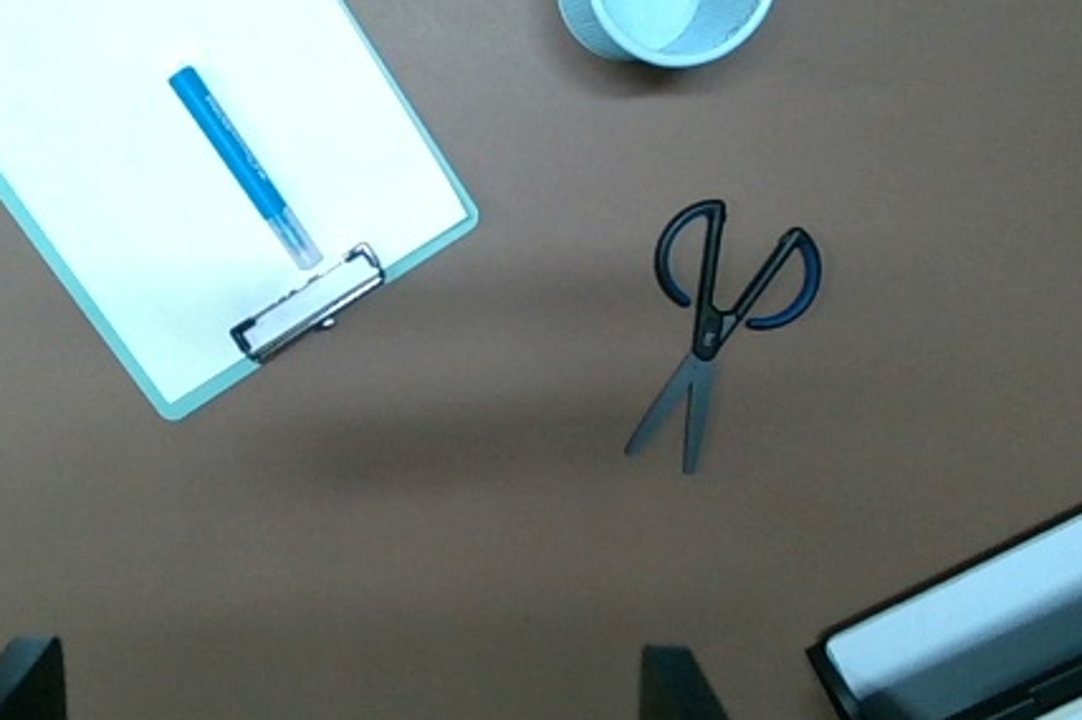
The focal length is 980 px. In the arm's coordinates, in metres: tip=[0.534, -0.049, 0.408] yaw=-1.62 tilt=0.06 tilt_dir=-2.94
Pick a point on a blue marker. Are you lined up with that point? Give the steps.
Blue marker: at (193, 89)
Going straight down, the gripper lands at: (388, 292)
Offset right in the image ≈ -0.104 m
Offset up in the image ≈ 0.116 m
Image right, in the arm's axes = (cos(yaw), sin(yaw)) = (cos(-1.62), sin(-1.62)) = (-0.049, -0.999)
Image up, in the arm's axes = (-sin(yaw), cos(yaw)) = (0.999, -0.049)
Move = offset right × image right + offset up × image up = -0.104 × (-0.049, -0.999) + 0.116 × (0.999, -0.049) = (0.121, 0.098) m
Target = tip + move = (0.534, -0.049) + (0.121, 0.098) = (0.655, 0.049) m
Distance to move = √(0.121² + 0.098²) = 0.156 m
Lined up (within 0.02 m)? 0.156 ≥ 0.02, so no
